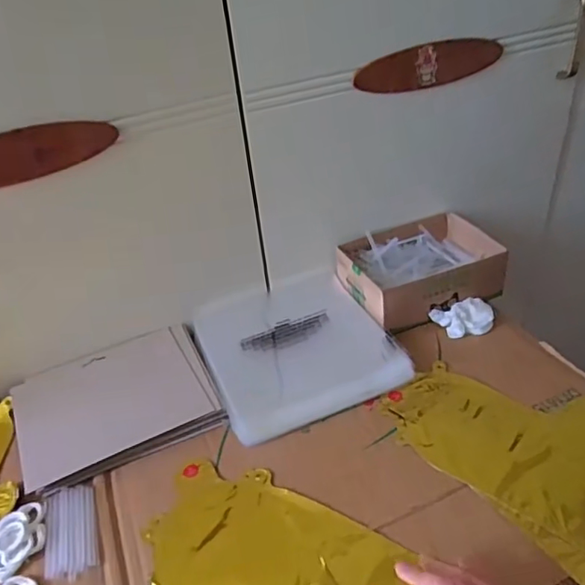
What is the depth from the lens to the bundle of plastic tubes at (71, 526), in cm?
49.9
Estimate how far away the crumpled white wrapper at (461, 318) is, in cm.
66.9
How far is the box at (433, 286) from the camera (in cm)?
71.9
